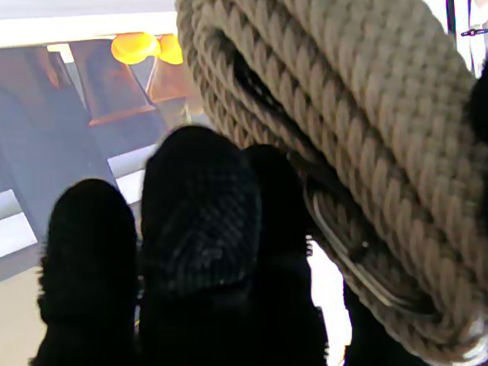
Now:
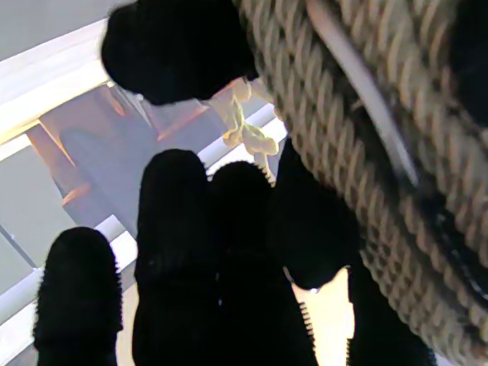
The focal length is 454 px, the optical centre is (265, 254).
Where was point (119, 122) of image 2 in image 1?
[49, 92]
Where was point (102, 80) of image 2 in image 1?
[44, 40]
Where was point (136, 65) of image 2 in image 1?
moved
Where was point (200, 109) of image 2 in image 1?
[146, 107]
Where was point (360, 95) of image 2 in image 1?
moved
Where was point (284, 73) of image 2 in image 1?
moved
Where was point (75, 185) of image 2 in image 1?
out of view
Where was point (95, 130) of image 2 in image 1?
[18, 91]
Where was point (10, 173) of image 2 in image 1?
out of view
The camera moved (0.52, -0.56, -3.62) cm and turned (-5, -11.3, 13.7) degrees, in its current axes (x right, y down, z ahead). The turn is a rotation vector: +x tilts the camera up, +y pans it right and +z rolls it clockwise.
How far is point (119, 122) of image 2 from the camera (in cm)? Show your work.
Match in image 1: (49, 92)
Lens distortion: small
Without the rotation = (49, 92) rotated by (5, 11.3, -13.7) degrees = (111, 104)
Disparity in y = 104 - 122 = -18 px
Pixels from centre = 104 - 254 = -150 px
Depth = (focal length × move down - pixels from centre × move ahead) / disparity = (454 × (-0.56) - (-150) × (-3.62)) / (-18) = (-254.24 - 543) / (-18) = -797.24 / (-18) = 44.3 cm
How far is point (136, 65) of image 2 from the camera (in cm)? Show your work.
Match in image 1: it moved, so can't triangulate
Depth ≈ 9.7 cm
